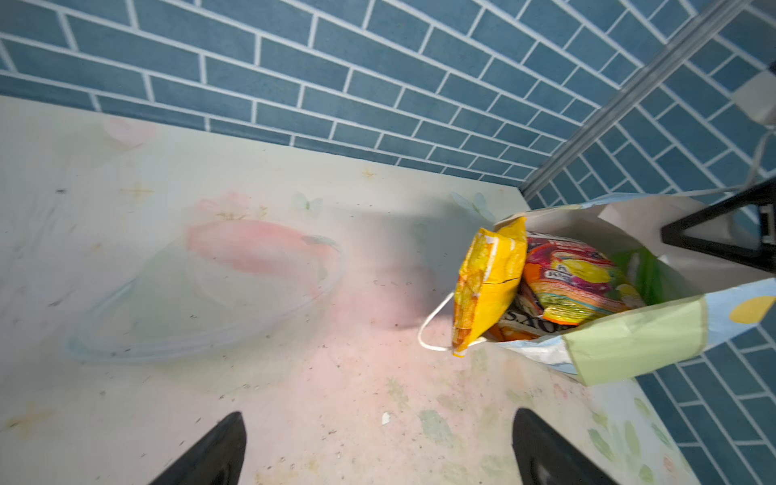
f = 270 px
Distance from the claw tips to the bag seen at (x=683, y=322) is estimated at 251 mm.
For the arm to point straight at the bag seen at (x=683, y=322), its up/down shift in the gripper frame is 37 mm down.
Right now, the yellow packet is 192 mm from the gripper tips.
